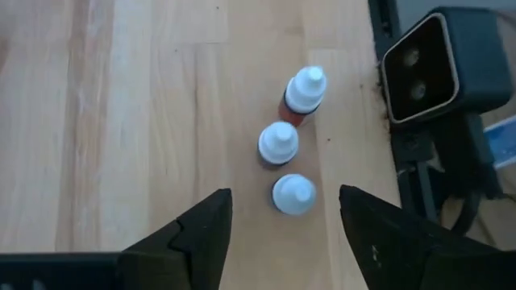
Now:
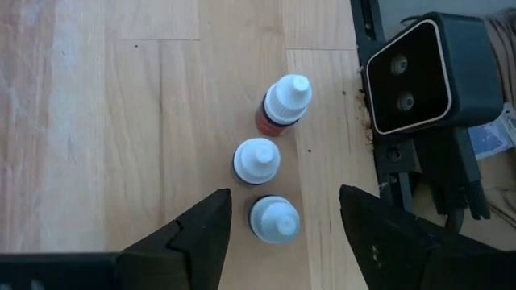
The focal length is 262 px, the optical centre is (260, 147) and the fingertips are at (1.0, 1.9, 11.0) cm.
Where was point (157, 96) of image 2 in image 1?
[193, 91]
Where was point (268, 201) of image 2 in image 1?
[287, 176]
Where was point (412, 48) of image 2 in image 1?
[423, 41]
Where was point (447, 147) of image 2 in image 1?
[459, 132]
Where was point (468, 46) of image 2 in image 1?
[474, 36]
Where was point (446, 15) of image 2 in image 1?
[452, 9]
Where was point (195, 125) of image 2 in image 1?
[225, 116]
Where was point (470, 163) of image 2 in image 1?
[482, 146]
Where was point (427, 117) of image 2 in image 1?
[437, 102]
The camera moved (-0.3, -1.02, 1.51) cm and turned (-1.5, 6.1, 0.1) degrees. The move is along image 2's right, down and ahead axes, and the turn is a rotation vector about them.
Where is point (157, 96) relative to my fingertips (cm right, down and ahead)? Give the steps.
Match in image 1: (193, 91)
Lens distortion: small
Corrected for the turn = (193, 91) rotated by (1.5, -6.1, -0.1) degrees = (162, 82)
Disparity in y = 82 − 96 = -14 px
Pixels from centre = 82 − 147 = -65 px
Depth = (focal length × move down − pixels from centre × move ahead) ÷ disparity = (262 × (-1.02) − (-65) × 1.51) ÷ (-14) = (-267.24 − (-98.15)) ÷ (-14) = -169.09 ÷ (-14) = 12.1 cm
Right of the camera = (x − centre x) × depth ÷ focal length = (157 − 260) × 12.1 ÷ 262 = -4.8 cm
Down from the camera = (y − centre y) × depth ÷ focal length = (96 − 147) × 12.1 ÷ 262 = -2.4 cm
Offset = (right, down, depth) − fingertips = (-4.8, -2.4, 12.1) − (1.0, 1.9, 11.0) = (-5.8, -4.3, 1.1) cm
Would closing now pinch that exact spot? no
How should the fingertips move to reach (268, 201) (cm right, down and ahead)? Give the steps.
Match in image 1: (287, 176)
Lens distortion: small
Corrected for the turn = (287, 176) rotated by (1.5, -6.1, -0.1) degrees = (259, 169)
Disparity in y = 169 − 201 = -32 px
Pixels from centre = 169 − 147 = 22 px
Depth = (focal length × move down − pixels from centre × move ahead) ÷ disparity = (262 × (-1.02) − 22 × 1.51) ÷ (-32) = (-267.24 − 33.22) ÷ (-32) = -300.46 ÷ (-32) = 9.4 cm
Right of the camera = (x − centre x) × depth ÷ focal length = (268 − 260) × 9.4 ÷ 262 = 0.3 cm
Down from the camera = (y − centre y) × depth ÷ focal length = (201 − 147) × 9.4 ÷ 262 = 1.9 cm
Offset = (right, down, depth) − fingertips = (0.3, 1.9, 9.4) − (1.0, 1.9, 11.0) = (-0.7, 0.0, -1.6) cm
Would closing now pinch that exact spot? yes
